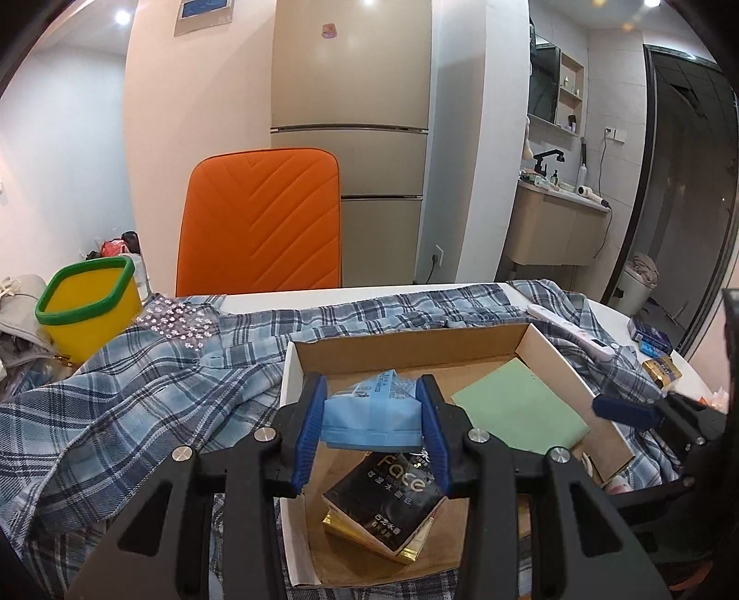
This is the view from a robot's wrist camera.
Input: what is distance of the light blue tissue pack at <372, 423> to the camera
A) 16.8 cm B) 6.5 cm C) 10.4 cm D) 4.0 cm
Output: C
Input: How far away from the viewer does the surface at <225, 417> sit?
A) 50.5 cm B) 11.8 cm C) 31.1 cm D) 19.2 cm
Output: D
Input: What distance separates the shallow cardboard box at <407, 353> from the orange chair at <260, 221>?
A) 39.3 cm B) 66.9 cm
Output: A
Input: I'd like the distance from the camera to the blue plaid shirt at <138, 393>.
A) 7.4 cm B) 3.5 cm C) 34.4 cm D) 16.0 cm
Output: D
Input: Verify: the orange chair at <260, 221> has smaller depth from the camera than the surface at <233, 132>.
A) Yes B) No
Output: A
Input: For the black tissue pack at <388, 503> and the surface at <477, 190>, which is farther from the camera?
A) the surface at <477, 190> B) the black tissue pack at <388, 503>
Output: A
